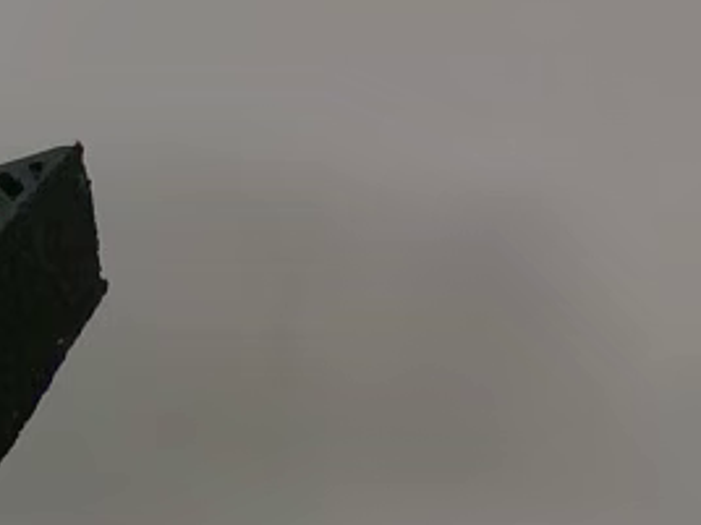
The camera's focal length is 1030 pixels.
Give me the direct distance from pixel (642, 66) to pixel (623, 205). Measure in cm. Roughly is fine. Around 6cm
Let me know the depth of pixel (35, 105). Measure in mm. Around 365mm
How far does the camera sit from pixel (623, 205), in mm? Around 316mm
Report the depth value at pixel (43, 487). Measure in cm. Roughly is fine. Around 29cm
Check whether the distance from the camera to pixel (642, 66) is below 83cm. Yes
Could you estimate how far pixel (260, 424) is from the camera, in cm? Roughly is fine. Around 29cm
